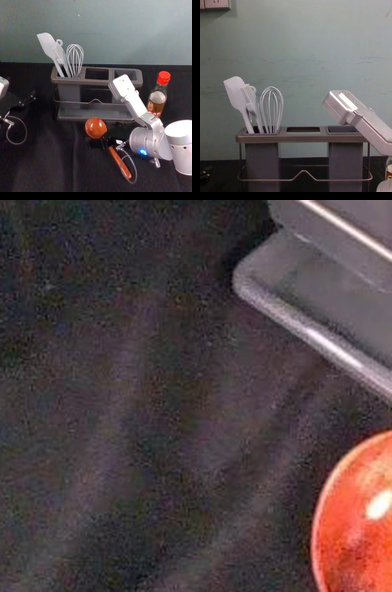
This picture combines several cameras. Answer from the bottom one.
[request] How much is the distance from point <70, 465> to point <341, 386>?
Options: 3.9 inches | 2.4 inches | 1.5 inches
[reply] 3.9 inches
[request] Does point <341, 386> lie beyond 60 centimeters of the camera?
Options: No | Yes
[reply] No
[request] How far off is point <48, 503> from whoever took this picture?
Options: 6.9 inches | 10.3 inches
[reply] 10.3 inches
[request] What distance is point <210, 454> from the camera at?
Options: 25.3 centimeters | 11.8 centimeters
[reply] 25.3 centimeters
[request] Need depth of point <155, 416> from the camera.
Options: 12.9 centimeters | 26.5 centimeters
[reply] 26.5 centimeters
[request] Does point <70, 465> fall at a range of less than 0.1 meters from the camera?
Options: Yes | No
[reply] No
